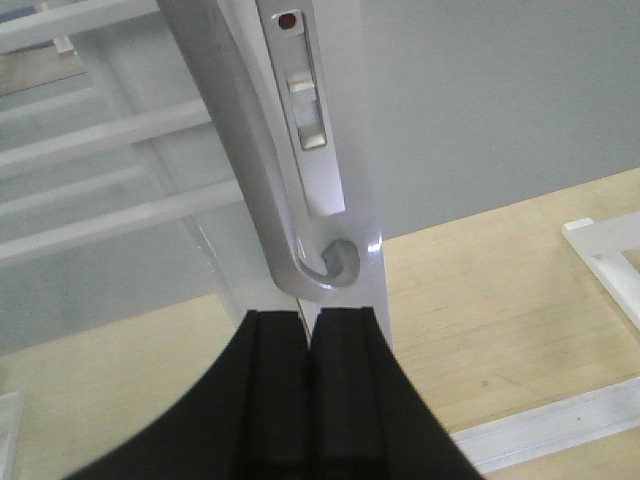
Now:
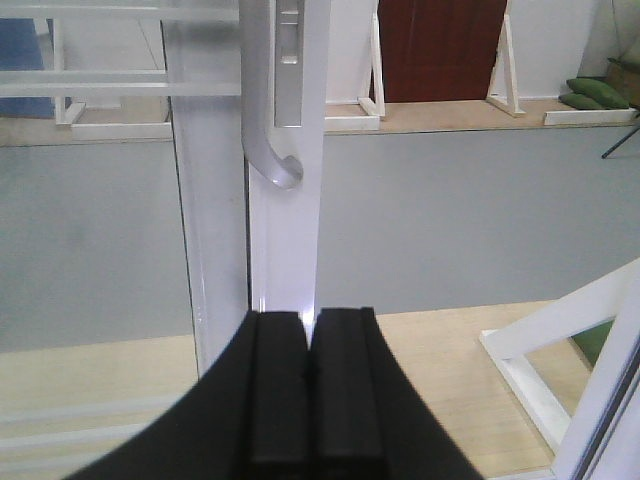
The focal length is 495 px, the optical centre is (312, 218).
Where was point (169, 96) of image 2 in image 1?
[162, 218]
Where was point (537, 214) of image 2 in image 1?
[616, 52]
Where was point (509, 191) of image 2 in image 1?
[579, 26]
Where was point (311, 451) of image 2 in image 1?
on the gripper
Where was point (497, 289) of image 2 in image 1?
[577, 163]
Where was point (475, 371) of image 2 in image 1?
[561, 272]
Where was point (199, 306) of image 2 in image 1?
hidden
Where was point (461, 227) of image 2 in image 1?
[526, 89]
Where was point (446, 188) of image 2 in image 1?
[503, 38]
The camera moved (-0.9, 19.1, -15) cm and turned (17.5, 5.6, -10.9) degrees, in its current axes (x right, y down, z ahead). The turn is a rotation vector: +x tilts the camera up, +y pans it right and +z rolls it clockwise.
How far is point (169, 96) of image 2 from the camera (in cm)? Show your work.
Match in image 1: (162, 218)
Lens distortion: small
With the camera's turn undone = (162, 218) rotated by (-17.5, -5.6, 10.9) degrees = (88, 340)
Disparity in y = 340 − 96 = 244 px
Pixels from centre = 340 − 218 = 122 px
Depth = (focal length × move down − pixels from centre × move ahead) / disparity = (495 × 19.1 − 122 × (-15)) / 244 = (9454.5 − (-1830)) / 244 = 11284.5 / 244 = 46.2 cm
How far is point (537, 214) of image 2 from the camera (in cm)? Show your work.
Match in image 1: (616, 52)
Lens distortion: small
With the camera's turn undone = (616, 52) rotated by (-17.5, -5.6, 10.9) degrees = (554, 263)
Disparity in y = 263 − 214 = 49 px
Pixels from centre = 263 − 218 = 45 px
Depth = (focal length × move down − pixels from centre × move ahead) / disparity = (495 × 19.1 − 45 × (-15)) / 49 = (9454.5 − (-675)) / 49 = 10129.5 / 49 = 206.7 cm
